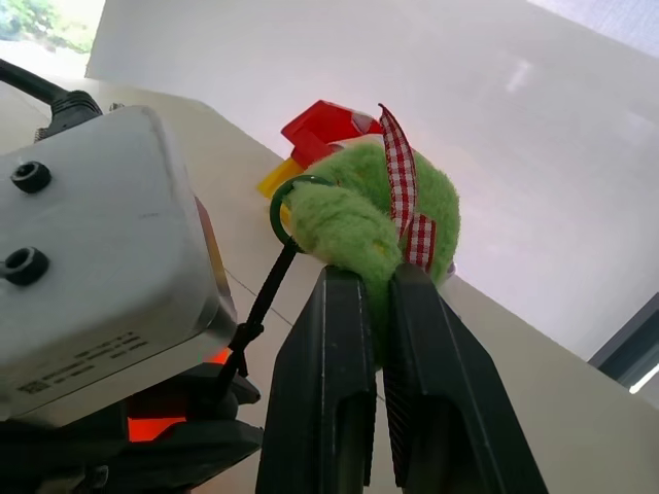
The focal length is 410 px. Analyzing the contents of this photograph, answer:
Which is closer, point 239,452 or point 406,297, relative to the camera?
point 406,297

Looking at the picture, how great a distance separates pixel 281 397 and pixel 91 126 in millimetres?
73

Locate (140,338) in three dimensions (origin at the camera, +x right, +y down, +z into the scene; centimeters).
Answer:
(-3.3, 1.6, 7.2)

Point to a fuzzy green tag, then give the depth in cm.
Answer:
(372,233), 8.5 cm

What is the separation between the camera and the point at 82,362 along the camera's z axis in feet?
0.233

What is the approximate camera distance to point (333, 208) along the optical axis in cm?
8.9

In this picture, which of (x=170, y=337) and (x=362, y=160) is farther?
(x=362, y=160)

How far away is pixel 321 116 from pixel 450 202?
43.5 centimetres

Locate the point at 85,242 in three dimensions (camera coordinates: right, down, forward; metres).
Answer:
(-0.044, -0.001, 0.074)

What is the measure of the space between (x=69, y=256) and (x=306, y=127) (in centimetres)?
45.7

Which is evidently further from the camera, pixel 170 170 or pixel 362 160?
pixel 362 160

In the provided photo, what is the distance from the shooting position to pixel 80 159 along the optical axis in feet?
0.278

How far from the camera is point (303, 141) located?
1.552 feet

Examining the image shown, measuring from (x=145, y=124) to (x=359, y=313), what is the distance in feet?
0.208

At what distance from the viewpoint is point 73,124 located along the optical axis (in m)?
0.099

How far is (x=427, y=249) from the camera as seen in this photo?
10.3 centimetres

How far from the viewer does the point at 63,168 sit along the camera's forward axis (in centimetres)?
8.4

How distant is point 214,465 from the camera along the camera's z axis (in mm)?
127
